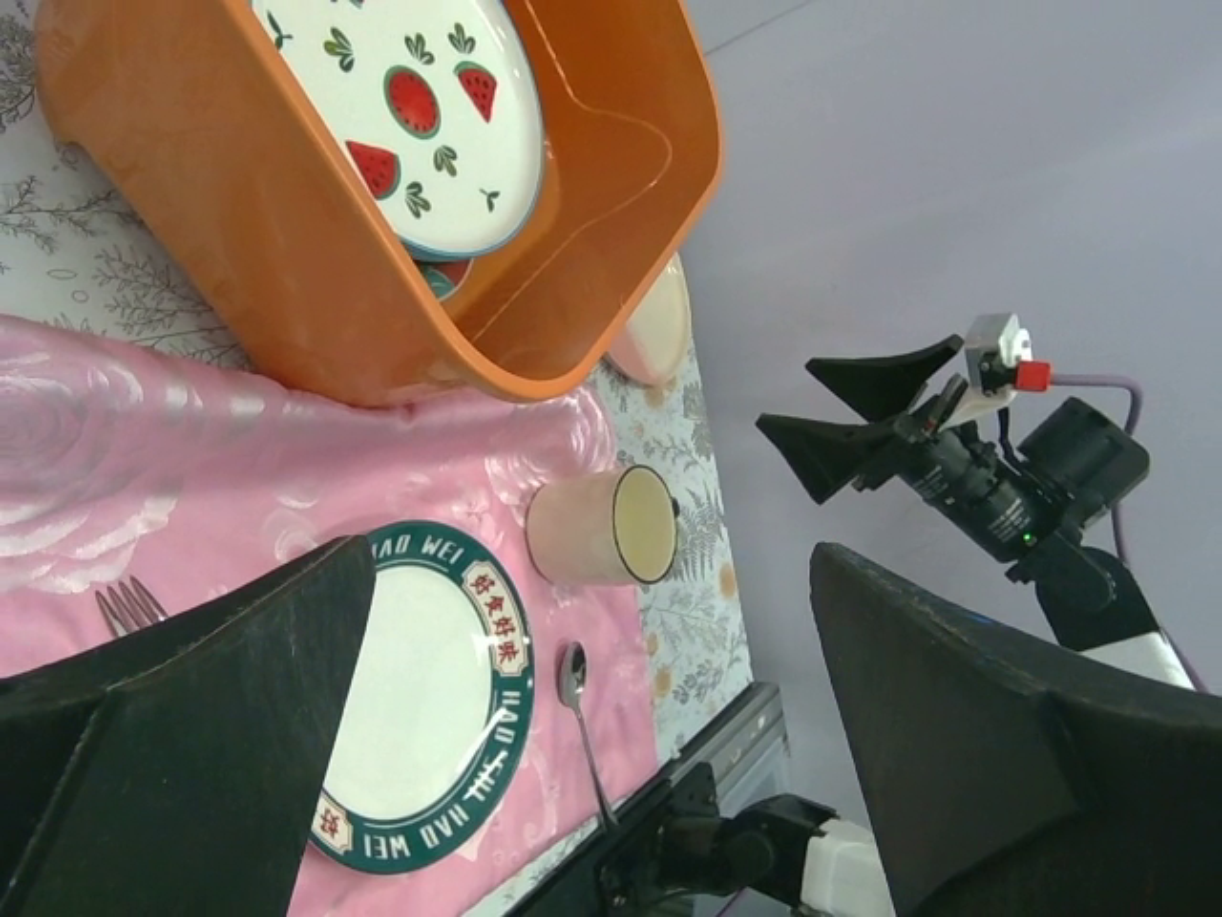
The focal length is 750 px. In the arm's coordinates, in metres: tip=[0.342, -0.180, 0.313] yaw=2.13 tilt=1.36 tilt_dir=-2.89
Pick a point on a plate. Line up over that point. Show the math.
Plate: pixel (434, 725)
Spot straight below the gripper: (27, 630)
Error right in the image ≈ 0.228 m
Error up in the image ≈ -0.038 m
Image right, in the arm's axes = (cos(yaw), sin(yaw)) = (cos(2.13), sin(2.13)) = (-0.531, 0.848)
Image up, in the arm's axes = (-sin(yaw), cos(yaw)) = (-0.848, -0.531)
Move = error right * image right + error up * image up = 0.228 * (-0.531, 0.848) + (-0.038) * (-0.848, -0.531) = (-0.089, 0.214) m
New position = tip + move = (0.342, -0.180) + (-0.089, 0.214) = (0.253, 0.034) m
Length of the move = sqrt((-0.089)^2 + 0.214^2) = 0.232 m
Lined up to begin with (within 0.02 m)? 0.232 >= 0.02, so no
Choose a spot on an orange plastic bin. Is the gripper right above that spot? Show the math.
Orange plastic bin: pixel (176, 90)
Spot straight below the gripper: (27, 630)
Error right in the image ≈ -0.032 m, after correcting for the viewing angle (in raw pixels, the point is right of the landing spot)
Error up in the image ≈ 0.189 m
Image right, in the arm's axes = (cos(yaw), sin(yaw)) = (cos(2.13), sin(2.13)) = (-0.531, 0.848)
Image up, in the arm's axes = (-sin(yaw), cos(yaw)) = (-0.848, -0.531)
Move = error right * image right + error up * image up = -0.032 * (-0.531, 0.848) + 0.189 * (-0.848, -0.531) = (-0.143, -0.127) m
New position = tip + move = (0.342, -0.180) + (-0.143, -0.127) = (0.199, -0.307) m
Length of the move = sqrt((-0.143)^2 + (-0.127)^2) = 0.191 m
Lined up (within 0.02 m)? 0.191 >= 0.02, so no
